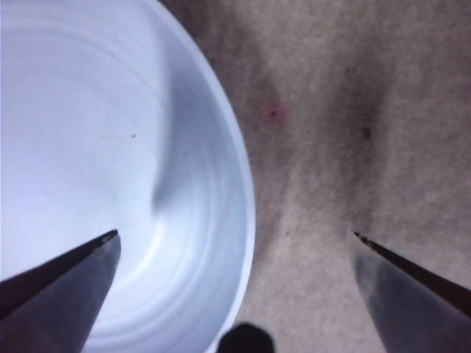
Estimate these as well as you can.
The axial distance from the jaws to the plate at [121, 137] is 0.029 metres.
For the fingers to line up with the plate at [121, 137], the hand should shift 0.053 metres left.
